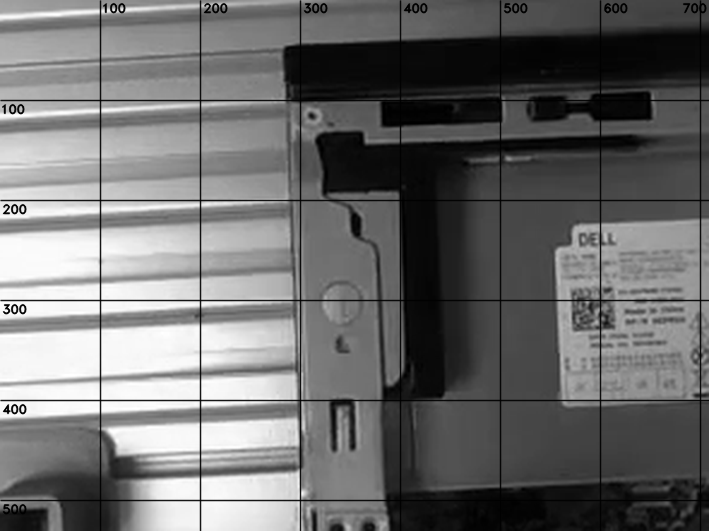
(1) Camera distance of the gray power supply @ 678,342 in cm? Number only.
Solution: 22.7
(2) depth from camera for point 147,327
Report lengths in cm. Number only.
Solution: 37.2
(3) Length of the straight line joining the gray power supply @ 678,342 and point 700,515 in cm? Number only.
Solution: 17.3
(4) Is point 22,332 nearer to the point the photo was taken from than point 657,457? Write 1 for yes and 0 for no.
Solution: 0
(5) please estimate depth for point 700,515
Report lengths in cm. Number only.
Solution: 36.9
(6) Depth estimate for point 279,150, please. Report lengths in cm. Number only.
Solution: 38.0
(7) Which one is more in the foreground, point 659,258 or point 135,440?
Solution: point 659,258
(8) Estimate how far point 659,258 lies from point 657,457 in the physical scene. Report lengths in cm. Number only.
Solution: 4.7
